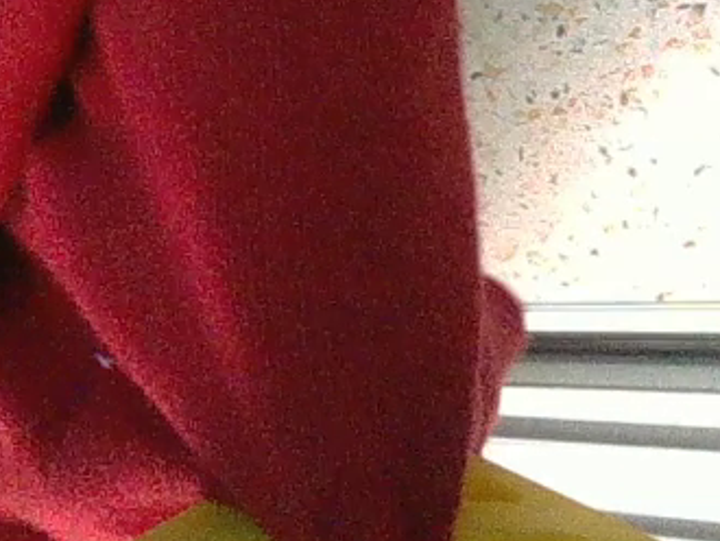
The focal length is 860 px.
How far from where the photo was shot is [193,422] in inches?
3.48

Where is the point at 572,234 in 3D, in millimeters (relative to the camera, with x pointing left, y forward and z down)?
(-47, 189, -8)

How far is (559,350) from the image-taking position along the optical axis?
20.9 centimetres

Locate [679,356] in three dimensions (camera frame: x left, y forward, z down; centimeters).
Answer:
(-7.3, 19.5, 1.9)

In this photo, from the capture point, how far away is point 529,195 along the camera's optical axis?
188 mm

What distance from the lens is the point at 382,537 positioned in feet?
0.24

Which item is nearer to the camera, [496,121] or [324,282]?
[324,282]

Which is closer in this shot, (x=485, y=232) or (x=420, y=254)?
(x=420, y=254)

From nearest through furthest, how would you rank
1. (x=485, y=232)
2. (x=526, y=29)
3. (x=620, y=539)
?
(x=620, y=539) → (x=526, y=29) → (x=485, y=232)

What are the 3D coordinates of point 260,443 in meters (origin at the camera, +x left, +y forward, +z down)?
(0.009, 0.083, 0.016)

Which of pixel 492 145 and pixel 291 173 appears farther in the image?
pixel 492 145

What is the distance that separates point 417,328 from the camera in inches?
3.36

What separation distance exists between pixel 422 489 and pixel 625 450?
146 mm

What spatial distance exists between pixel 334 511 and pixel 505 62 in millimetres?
121

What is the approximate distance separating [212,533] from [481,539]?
23 mm

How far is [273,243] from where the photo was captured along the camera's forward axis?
0.292 ft

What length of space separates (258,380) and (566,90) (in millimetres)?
112

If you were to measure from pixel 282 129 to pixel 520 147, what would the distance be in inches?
3.93

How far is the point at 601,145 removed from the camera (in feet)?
0.57

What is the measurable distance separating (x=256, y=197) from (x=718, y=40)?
10.6 cm

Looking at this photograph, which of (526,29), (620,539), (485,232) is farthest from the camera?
(485,232)

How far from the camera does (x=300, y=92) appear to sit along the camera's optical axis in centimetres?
9.5

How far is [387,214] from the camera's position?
0.09 metres
